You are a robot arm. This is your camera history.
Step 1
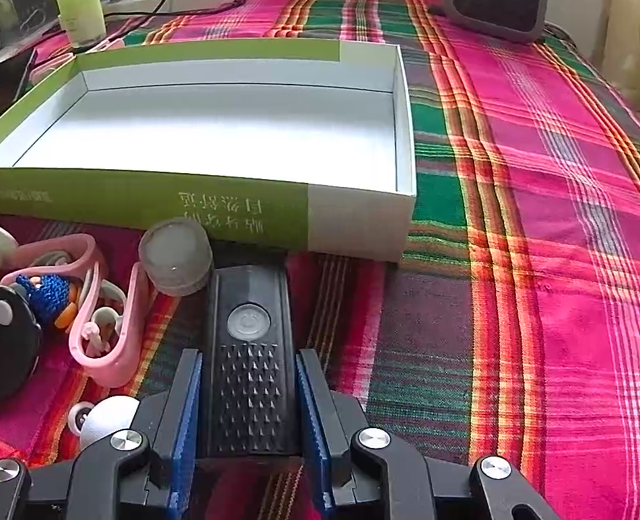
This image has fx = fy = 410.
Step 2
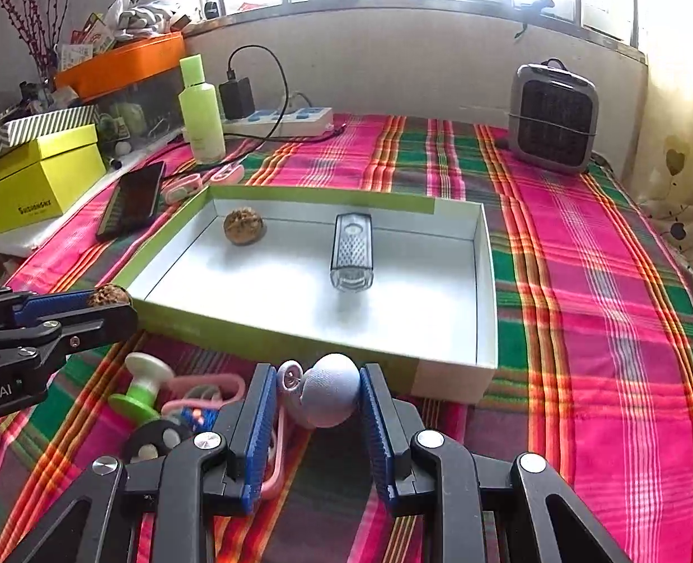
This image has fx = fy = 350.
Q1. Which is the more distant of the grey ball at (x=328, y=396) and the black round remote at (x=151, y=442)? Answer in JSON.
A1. {"value": "black round remote"}

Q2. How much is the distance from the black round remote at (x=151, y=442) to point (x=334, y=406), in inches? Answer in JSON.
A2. {"value_in": 4.0}

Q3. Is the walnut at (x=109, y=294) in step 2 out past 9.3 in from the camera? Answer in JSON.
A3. {"value": false}

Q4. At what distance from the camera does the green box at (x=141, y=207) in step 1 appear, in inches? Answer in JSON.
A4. {"value_in": 6.2}

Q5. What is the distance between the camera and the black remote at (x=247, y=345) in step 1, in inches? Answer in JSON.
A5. {"value_in": 4.4}

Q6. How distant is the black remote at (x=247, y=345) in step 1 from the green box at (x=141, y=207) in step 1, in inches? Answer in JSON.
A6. {"value_in": 3.3}

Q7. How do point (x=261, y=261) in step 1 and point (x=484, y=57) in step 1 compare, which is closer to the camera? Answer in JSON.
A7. {"value": "point (x=261, y=261) in step 1"}

